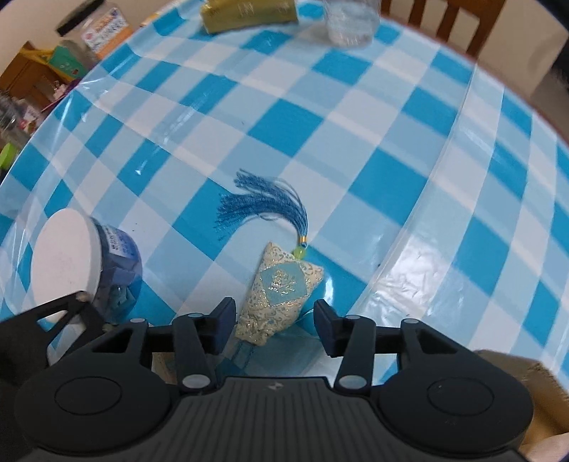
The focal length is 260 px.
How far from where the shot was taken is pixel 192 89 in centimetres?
26.9

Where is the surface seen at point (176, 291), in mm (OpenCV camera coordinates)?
(-87, 41, 217)

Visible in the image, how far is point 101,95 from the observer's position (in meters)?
0.30

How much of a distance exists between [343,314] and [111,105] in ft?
1.32

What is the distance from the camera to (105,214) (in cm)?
24.8

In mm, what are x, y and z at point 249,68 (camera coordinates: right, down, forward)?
(-32, -209, 264)

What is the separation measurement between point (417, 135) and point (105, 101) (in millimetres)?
423

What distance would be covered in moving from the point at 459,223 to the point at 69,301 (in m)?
0.31

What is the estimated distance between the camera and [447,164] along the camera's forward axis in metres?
0.21

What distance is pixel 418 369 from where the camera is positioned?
56 mm

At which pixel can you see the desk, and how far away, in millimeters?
(356, 117), 230 millimeters

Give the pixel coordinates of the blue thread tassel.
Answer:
(263,203)

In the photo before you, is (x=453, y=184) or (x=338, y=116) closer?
(x=453, y=184)

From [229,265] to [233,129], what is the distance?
0.14 meters

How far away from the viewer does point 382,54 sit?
24.6 cm

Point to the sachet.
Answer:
(281,288)

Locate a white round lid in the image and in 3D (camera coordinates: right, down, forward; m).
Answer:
(64, 263), at (-0.170, 0.015, 0.162)

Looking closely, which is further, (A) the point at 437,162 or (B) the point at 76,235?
(A) the point at 437,162

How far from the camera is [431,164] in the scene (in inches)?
8.23

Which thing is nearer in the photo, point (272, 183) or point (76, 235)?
point (76, 235)

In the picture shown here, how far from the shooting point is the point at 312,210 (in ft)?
0.71
